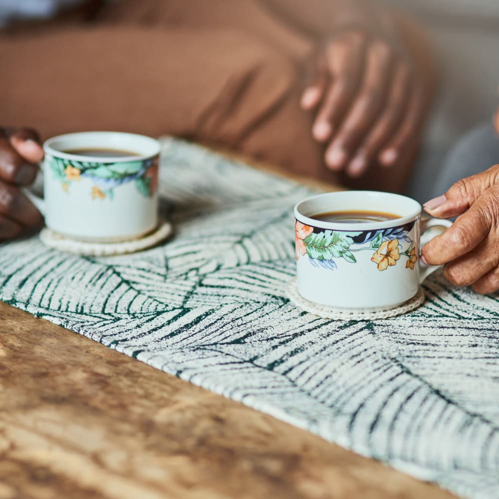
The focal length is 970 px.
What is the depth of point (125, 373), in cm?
58.5
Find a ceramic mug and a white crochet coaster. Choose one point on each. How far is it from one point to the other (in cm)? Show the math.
Ceramic mug: pixel (362, 250), depth ≈ 62.3 cm
White crochet coaster: pixel (353, 311), depth ≈ 64.3 cm
Difference across the image ≈ 4.1 cm
Depth difference = 64.3 - 62.3 = 2.0 cm
Total distance = sqrt(difference across the image^2 + depth difference^2) = sqrt(4.1^2 + 2.0^2) = 4.6 cm
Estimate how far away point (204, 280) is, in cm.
71.7
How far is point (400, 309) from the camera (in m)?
0.649
